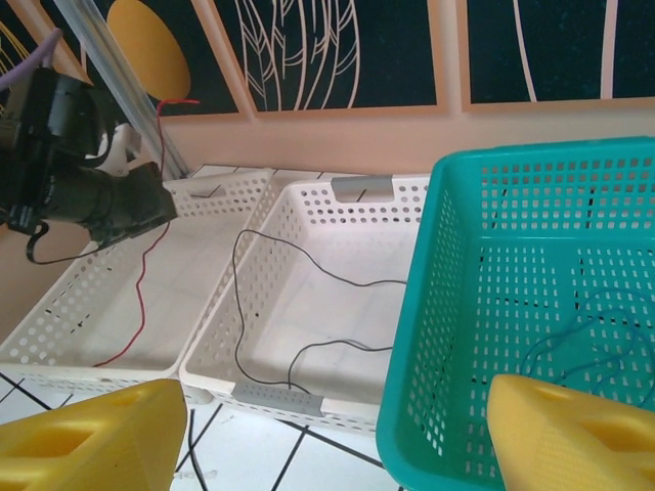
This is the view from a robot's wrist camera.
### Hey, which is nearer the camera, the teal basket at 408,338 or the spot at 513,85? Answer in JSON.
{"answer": "teal basket at 408,338"}

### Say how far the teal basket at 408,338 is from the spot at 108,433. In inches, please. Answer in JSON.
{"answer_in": 9.8}

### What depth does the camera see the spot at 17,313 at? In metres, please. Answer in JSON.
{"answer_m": 0.661}

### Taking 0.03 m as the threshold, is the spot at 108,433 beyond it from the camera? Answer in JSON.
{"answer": true}

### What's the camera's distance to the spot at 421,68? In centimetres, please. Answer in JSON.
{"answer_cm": 50.6}

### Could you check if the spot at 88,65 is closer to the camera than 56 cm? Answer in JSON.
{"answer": false}

